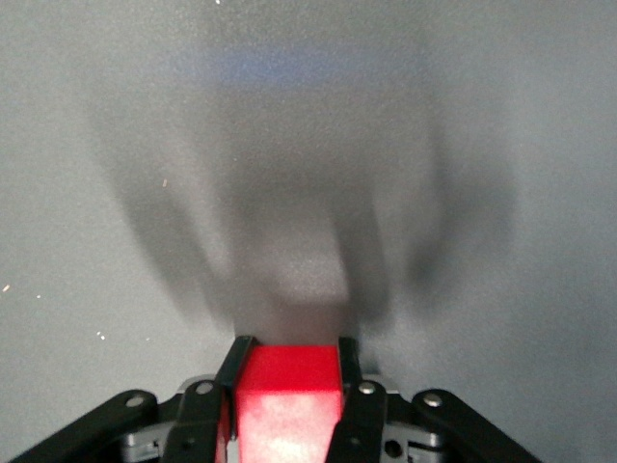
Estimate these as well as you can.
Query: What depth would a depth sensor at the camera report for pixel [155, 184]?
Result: 13.2cm.
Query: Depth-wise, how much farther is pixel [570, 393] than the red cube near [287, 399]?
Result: 3.7cm.
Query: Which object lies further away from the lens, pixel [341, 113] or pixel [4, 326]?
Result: Pixel [4, 326].
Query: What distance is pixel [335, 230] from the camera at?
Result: 13.7cm.
